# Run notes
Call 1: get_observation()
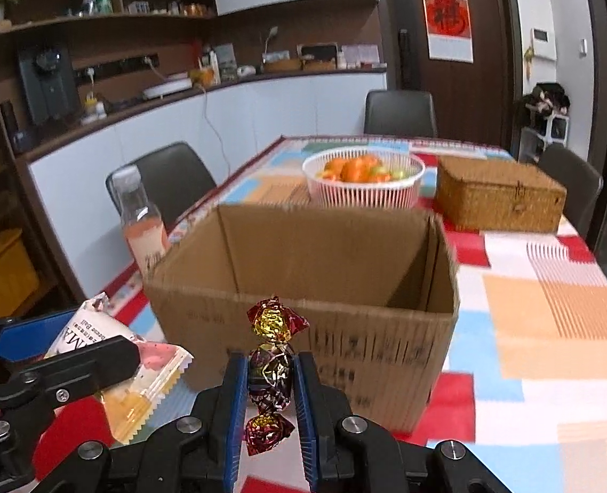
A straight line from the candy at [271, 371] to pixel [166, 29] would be 230 centimetres long.
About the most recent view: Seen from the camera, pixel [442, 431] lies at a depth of 25 centimetres.
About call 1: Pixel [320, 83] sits 183 centimetres from the camera.
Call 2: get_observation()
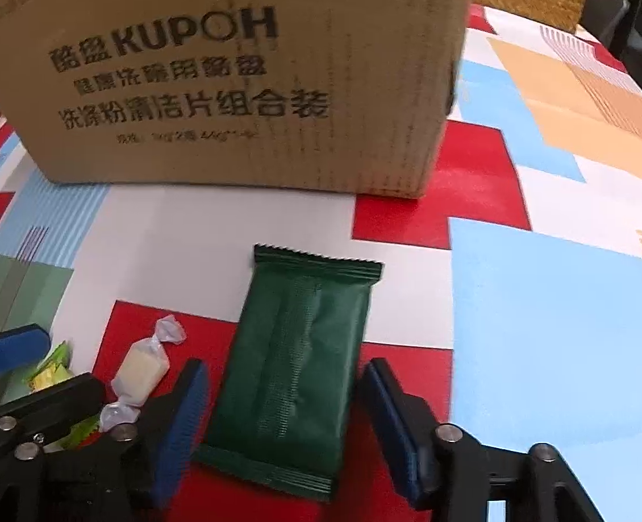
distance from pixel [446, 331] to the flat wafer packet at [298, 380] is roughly 6 centimetres
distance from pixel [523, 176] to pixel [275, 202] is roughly 14 centimetres
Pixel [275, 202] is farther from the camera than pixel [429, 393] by 5 centimetres.
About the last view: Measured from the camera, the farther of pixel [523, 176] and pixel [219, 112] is pixel [523, 176].
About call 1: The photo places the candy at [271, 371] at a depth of 11 centimetres.
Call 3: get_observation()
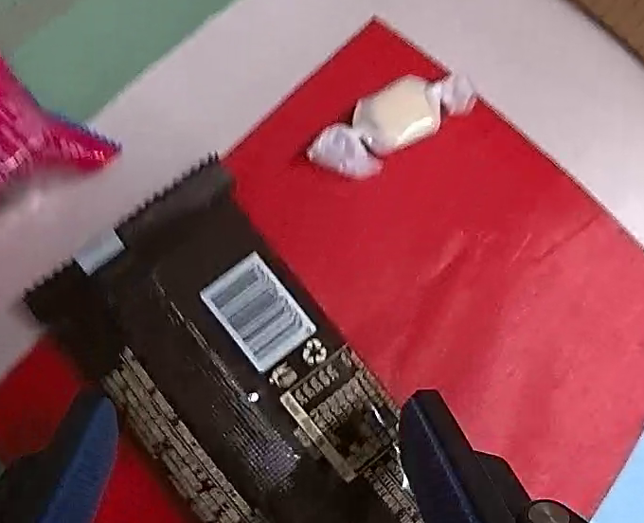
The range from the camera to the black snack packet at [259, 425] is 12 centimetres.
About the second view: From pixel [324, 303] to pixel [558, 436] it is 12 centimetres.
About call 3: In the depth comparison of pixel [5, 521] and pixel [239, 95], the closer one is pixel [5, 521].
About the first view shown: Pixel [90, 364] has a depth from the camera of 9 centimetres.
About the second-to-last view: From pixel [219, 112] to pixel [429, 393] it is 14 centimetres.
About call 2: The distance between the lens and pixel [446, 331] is 13 centimetres.
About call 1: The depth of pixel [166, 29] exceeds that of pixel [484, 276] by 123 centimetres.
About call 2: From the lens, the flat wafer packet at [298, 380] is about 12 centimetres away.
